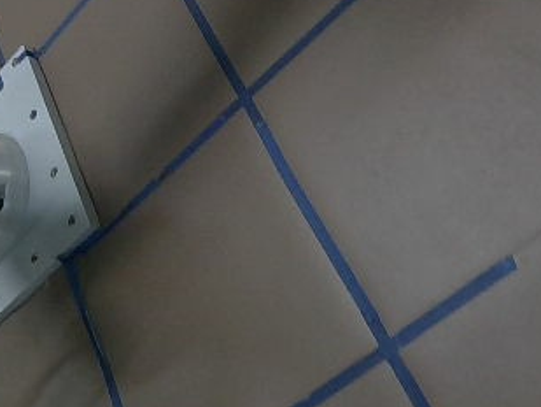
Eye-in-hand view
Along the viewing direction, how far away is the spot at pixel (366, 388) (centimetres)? The spot at pixel (366, 388) sits 56.4 cm from the camera.
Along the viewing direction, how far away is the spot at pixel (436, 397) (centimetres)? The spot at pixel (436, 397) sits 53.4 cm from the camera.
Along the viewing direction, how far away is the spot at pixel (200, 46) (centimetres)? The spot at pixel (200, 46) sits 71.6 cm from the camera.
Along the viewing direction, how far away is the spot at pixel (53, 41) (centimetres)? The spot at pixel (53, 41) sits 85.1 cm from the camera.
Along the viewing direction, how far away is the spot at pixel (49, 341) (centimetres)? The spot at pixel (49, 341) sits 76.6 cm from the camera.
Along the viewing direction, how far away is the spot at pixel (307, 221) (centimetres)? The spot at pixel (307, 221) sits 61.6 cm from the camera.
